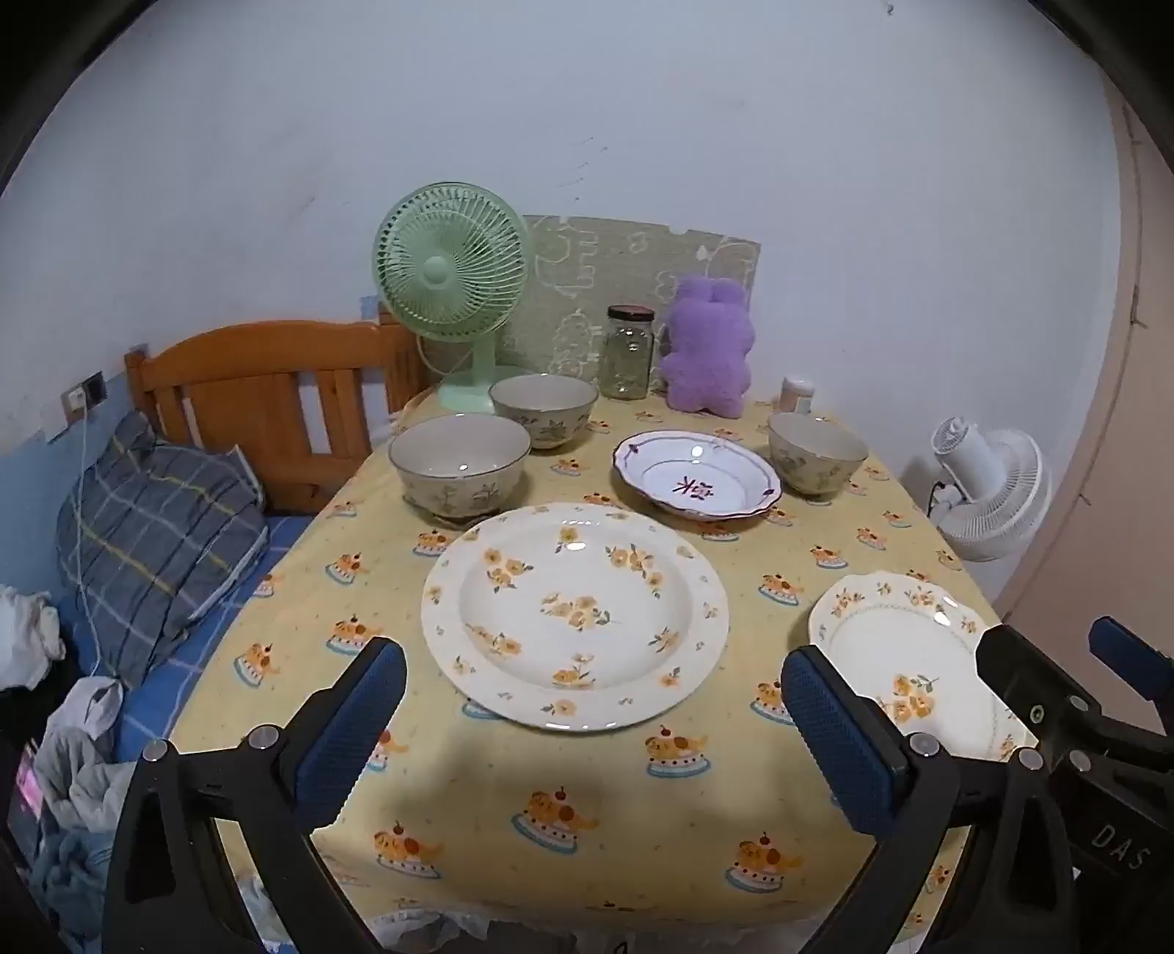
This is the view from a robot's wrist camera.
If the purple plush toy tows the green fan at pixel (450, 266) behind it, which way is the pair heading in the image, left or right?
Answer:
Right.
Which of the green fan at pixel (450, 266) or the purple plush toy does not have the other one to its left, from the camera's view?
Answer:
The green fan.
